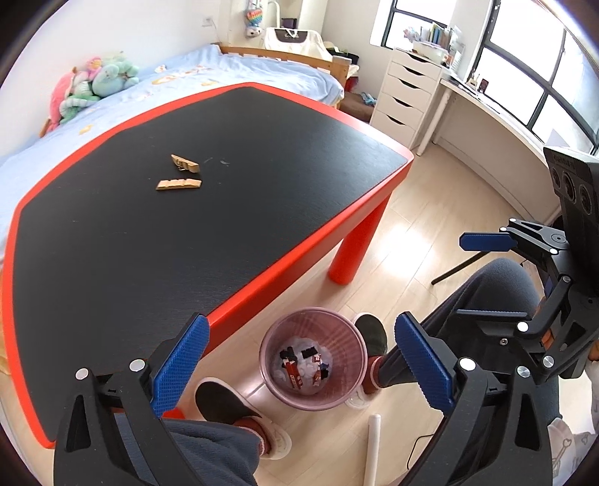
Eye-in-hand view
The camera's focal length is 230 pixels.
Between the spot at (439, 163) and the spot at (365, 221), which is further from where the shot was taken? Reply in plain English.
The spot at (439, 163) sits farther back.

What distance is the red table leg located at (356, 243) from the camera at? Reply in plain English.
Roughly 574 mm.

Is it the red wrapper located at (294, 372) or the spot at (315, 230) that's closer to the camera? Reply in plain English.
The spot at (315, 230) is in front.

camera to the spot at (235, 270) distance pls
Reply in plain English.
Looks like 193 mm.

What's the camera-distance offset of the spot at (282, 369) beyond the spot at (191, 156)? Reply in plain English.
The spot at (282, 369) is 262 mm farther back.

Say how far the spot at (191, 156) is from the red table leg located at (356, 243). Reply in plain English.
I get 431 mm.

